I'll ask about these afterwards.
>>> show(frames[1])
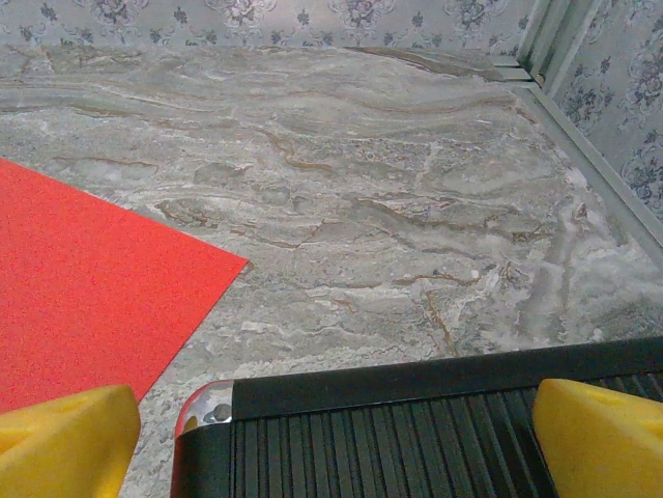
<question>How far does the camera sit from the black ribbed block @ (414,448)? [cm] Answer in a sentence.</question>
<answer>It's 9.6 centimetres away.</answer>
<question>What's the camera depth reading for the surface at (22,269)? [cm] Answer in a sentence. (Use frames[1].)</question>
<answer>The camera is 20.0 centimetres from the surface at (22,269).</answer>
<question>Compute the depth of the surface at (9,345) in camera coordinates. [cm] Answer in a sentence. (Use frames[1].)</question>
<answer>Its depth is about 17.4 centimetres.</answer>
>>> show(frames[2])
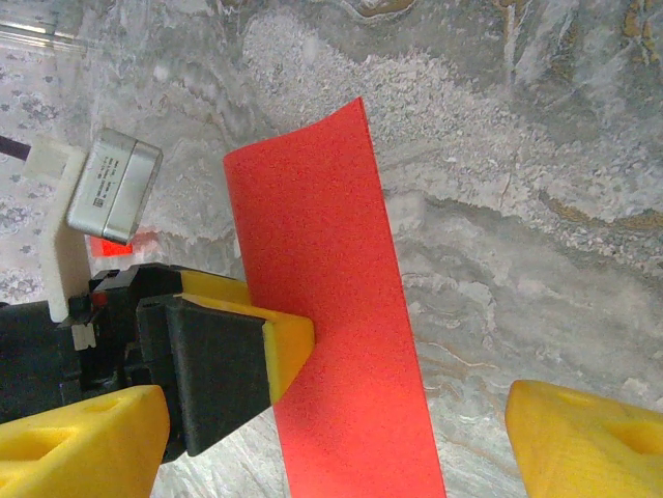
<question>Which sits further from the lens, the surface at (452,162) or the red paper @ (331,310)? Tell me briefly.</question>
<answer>The red paper @ (331,310), by depth.</answer>
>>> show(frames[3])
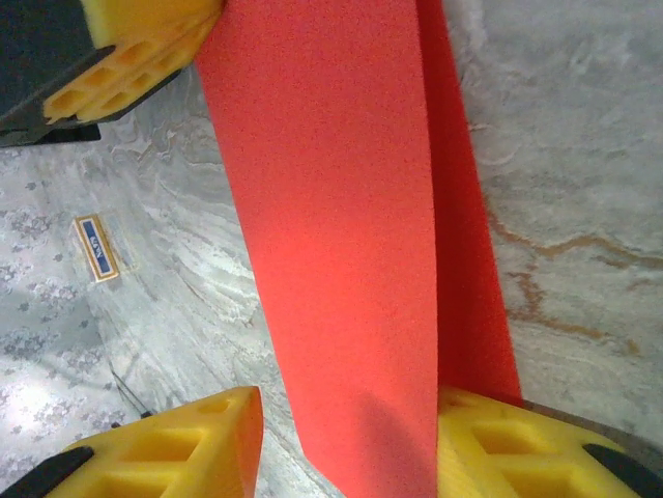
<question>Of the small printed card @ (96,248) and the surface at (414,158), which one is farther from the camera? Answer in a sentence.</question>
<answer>That's the small printed card @ (96,248).</answer>
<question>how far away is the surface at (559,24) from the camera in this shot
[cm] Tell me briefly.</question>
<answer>Somewhere near 6.0 centimetres.</answer>
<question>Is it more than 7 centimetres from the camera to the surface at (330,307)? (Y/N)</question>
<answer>Y.</answer>
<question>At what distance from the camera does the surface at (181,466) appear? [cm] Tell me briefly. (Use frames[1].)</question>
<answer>8.9 centimetres.</answer>
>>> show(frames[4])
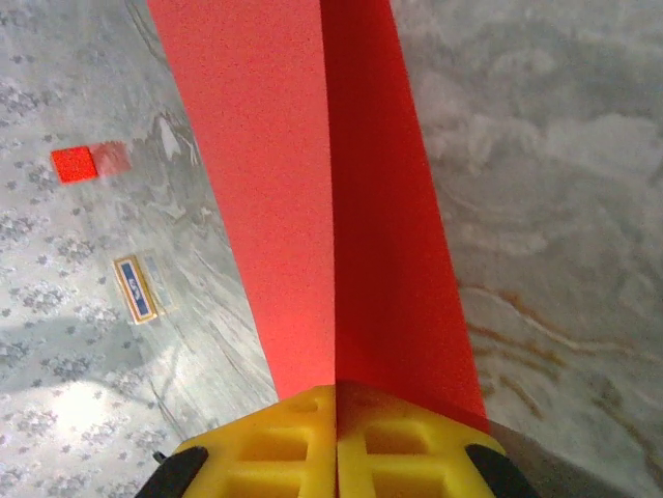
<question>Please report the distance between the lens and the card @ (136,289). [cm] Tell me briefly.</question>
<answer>Approximately 35.3 centimetres.</answer>
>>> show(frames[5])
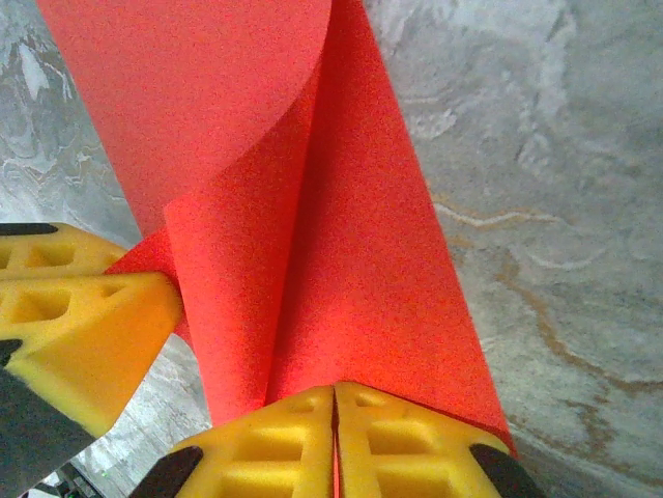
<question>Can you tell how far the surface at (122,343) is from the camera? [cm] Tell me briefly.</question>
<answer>Depth: 9.9 centimetres.</answer>
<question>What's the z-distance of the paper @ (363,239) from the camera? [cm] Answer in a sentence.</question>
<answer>That's 7.2 centimetres.</answer>
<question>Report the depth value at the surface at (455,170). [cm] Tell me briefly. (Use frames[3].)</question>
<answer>7.8 centimetres or so.</answer>
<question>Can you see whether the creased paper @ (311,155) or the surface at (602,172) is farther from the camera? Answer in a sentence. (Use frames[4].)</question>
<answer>The creased paper @ (311,155) is the farther one.</answer>
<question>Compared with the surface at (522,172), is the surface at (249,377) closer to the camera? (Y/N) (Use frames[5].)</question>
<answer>N.</answer>
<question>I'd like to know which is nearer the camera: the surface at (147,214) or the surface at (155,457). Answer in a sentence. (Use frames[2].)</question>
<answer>The surface at (155,457) is nearer.</answer>
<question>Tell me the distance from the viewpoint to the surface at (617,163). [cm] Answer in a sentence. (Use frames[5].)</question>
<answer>Its depth is about 4.7 centimetres.</answer>
